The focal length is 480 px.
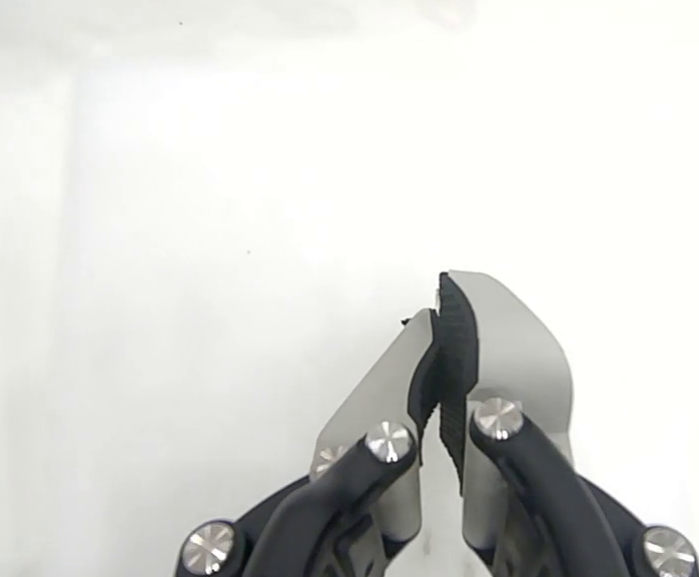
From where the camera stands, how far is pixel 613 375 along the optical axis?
0.616 ft

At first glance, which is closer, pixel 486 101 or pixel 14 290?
pixel 14 290

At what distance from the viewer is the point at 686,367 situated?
191mm

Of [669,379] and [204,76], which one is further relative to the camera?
[204,76]

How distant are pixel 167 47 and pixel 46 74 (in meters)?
0.056

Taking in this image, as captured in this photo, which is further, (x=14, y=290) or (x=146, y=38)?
(x=146, y=38)

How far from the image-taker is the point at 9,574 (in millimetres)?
156

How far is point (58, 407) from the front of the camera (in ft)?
0.581

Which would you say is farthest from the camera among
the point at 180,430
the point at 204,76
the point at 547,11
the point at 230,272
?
the point at 547,11

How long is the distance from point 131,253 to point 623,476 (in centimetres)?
21.5

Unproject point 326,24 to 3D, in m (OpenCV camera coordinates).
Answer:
(-0.010, -0.138, 0.253)

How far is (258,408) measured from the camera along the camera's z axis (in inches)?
7.00

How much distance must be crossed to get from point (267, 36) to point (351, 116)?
2.50 inches

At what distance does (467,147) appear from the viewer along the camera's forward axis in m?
0.228

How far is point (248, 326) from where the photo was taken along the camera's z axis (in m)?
0.190

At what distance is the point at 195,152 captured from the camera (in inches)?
8.64

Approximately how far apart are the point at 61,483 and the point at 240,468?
2.36 inches

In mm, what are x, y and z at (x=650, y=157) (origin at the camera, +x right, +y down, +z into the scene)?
(161, -71, 234)

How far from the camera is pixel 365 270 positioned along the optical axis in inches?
7.90

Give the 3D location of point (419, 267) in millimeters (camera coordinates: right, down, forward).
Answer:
(31, -9, 202)

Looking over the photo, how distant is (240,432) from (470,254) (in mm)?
118

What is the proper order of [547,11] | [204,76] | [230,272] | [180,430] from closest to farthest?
[180,430] → [230,272] → [204,76] → [547,11]

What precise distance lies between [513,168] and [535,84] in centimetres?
6.0
